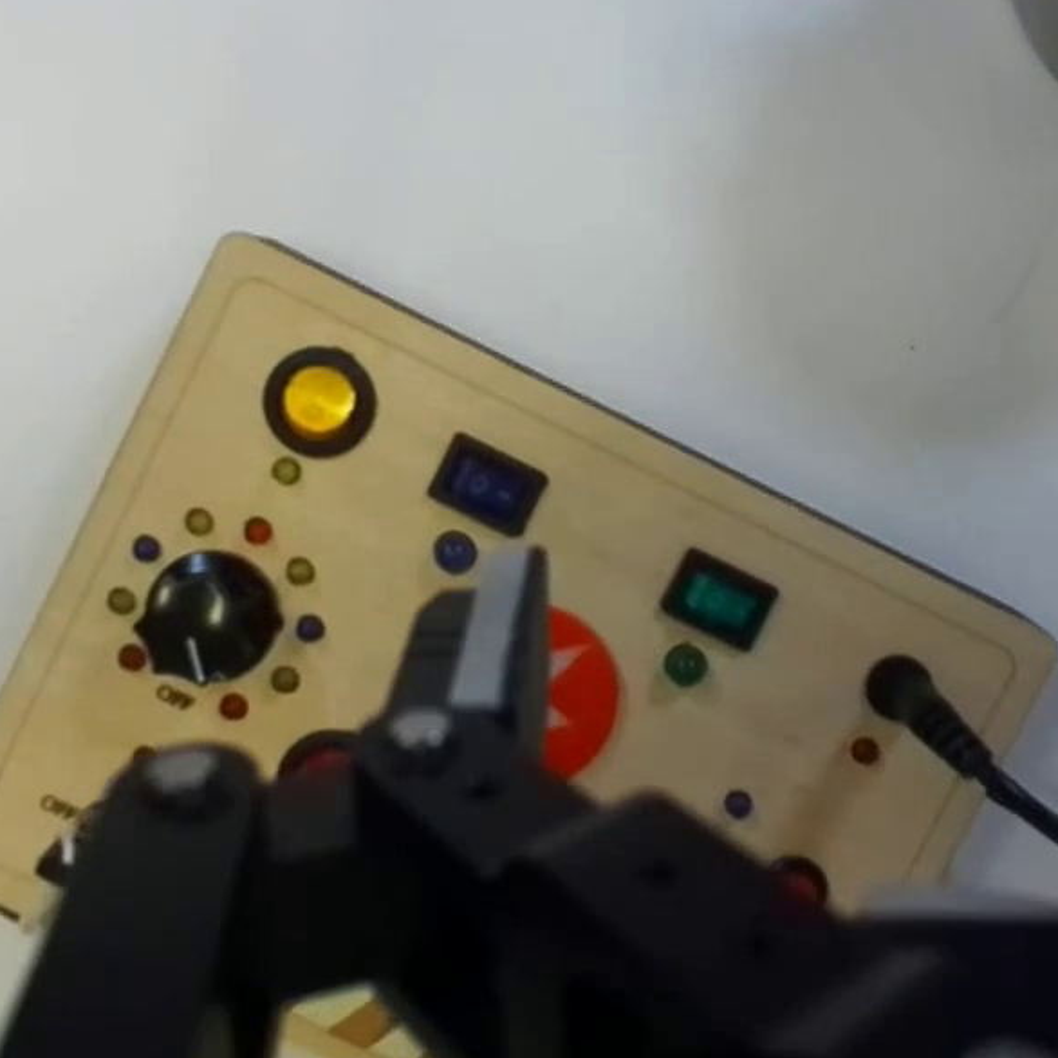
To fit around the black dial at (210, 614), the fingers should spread 2.7 centimeters.
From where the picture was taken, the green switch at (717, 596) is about 27.3 centimeters away.
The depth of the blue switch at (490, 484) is 27.1 centimeters.
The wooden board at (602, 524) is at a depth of 27.3 centimeters.
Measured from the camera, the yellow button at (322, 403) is 26.9 centimeters away.
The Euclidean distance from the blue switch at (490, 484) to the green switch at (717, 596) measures 5.2 centimeters.
